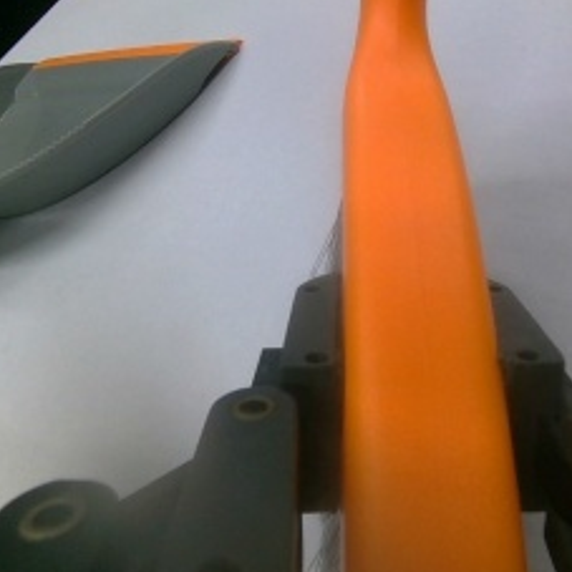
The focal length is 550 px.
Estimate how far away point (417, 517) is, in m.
0.064
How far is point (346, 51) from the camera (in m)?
0.243
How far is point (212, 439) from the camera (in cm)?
6.6
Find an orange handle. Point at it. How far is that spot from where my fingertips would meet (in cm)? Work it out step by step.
Where the fingertips would meet: at (392, 318), depth ~ 11.2 cm
Orange handle: at (429, 482), depth ~ 6.7 cm
Ahead = object depth - fingertip depth = 6.7 - 11.2 = -4.5 cm
Right of the fingertips ~ 0.1 cm
Down from the fingertips ~ 1.7 cm
Straight-line distance = sqrt(ahead**2 + right**2 + down**2) = sqrt((-4.5)**2 + 0.1**2 + 1.7**2) = 4.8 cm
